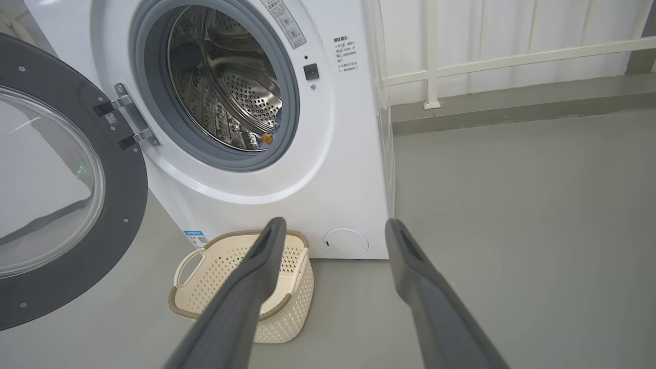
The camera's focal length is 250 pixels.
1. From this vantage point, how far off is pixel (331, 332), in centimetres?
48.6
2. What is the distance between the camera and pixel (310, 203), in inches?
21.0
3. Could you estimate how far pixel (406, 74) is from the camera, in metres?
1.123
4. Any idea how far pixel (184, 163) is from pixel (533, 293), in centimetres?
75.8
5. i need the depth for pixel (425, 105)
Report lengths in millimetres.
1163
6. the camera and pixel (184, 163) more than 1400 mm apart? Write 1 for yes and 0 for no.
0
